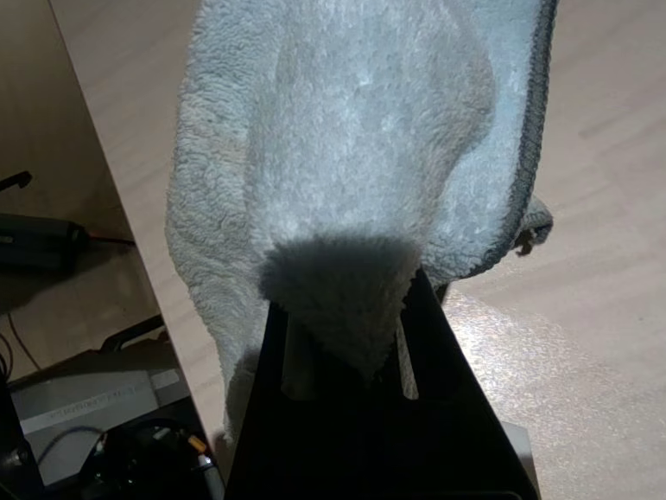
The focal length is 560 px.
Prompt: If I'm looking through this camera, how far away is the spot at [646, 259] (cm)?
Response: About 24 centimetres.

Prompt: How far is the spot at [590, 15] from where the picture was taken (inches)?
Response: Approximately 11 inches.

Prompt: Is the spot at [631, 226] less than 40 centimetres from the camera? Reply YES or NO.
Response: YES

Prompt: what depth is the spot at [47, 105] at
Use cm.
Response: Looks like 125 centimetres.

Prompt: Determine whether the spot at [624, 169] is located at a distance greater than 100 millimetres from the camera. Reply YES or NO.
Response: YES

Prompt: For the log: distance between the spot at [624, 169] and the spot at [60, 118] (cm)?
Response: 127 centimetres

